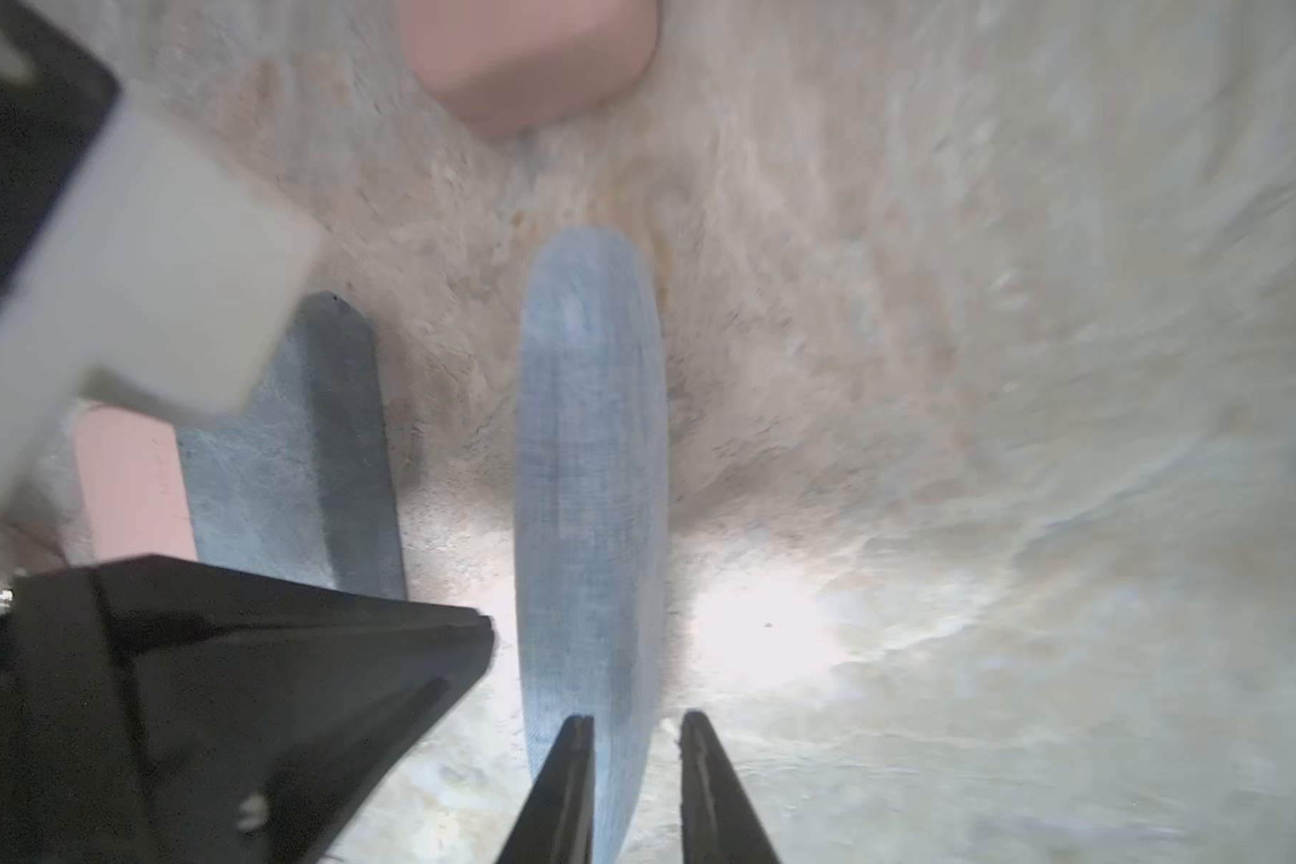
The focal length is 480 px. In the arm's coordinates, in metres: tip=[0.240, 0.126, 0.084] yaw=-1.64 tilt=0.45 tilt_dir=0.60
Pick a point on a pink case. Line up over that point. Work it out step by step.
Pink case: at (518, 64)
Going straight down, the gripper lands at: (703, 582)
Gap right in the image ≈ -0.048 m
Gap up in the image ≈ 0.142 m
Image right, in the arm's axes = (cos(yaw), sin(yaw)) = (cos(-1.64), sin(-1.64)) = (-0.069, -0.998)
Image up, in the arm's axes = (-sin(yaw), cos(yaw)) = (0.998, -0.069)
Move = gap right * image right + gap up * image up = -0.048 * (-0.069, -0.998) + 0.142 * (0.998, -0.069) = (0.145, 0.038) m
Target = tip + move = (0.240, 0.126) + (0.145, 0.038) = (0.385, 0.164) m
Distance to move = sqrt(0.145^2 + 0.038^2) = 0.150 m
Already lined up (within 0.02 m)? 0.150 >= 0.02, so no
